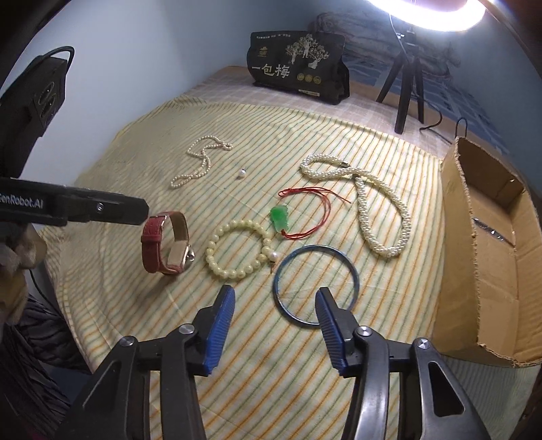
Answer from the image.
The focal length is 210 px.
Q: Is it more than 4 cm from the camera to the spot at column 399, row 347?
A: Yes
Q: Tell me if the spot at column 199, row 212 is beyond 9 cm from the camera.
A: Yes
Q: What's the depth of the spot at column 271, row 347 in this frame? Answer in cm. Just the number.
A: 14.4
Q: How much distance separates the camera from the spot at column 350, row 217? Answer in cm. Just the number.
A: 19.4
